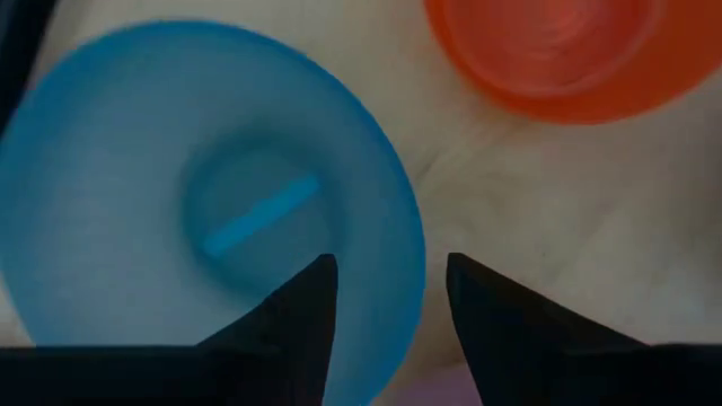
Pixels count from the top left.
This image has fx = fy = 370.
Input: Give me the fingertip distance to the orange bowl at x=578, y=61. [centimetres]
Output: 13.3 cm
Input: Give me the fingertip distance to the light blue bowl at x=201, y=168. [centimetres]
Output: 13.7 cm
